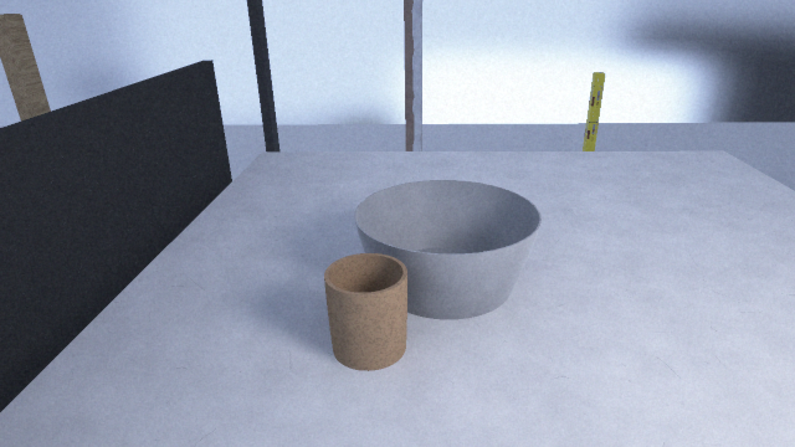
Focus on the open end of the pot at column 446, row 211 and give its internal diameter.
~22.4 centimetres
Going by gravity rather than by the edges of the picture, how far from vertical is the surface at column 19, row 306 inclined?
~0°
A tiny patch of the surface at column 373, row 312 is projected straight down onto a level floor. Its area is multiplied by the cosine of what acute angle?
~89°
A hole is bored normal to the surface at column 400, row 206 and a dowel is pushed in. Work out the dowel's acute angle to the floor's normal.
~76°
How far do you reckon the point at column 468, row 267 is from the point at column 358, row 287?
~12.4 centimetres
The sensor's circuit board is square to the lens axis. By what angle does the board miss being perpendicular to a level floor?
~25°
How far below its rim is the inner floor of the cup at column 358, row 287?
~8.7 centimetres
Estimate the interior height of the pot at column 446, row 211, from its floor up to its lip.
~9.5 centimetres
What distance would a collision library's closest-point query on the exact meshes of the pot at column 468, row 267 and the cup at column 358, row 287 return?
~0.8 centimetres
